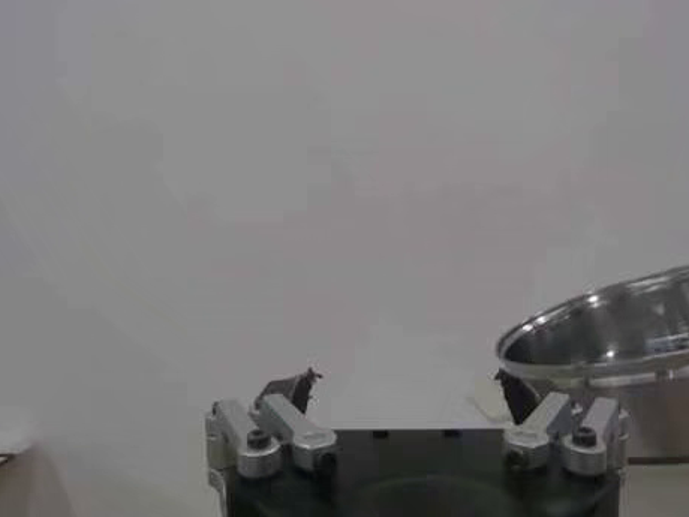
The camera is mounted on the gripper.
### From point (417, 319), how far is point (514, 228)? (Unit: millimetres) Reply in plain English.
Between point (417, 319) and point (514, 228), the distance is 201 mm.

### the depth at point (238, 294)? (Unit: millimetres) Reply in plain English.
From the lens, point (238, 294) is about 714 mm away.

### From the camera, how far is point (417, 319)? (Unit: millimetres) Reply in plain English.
The camera is separated from point (417, 319) by 716 mm.

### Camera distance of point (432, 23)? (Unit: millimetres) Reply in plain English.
Point (432, 23) is at a depth of 695 mm.

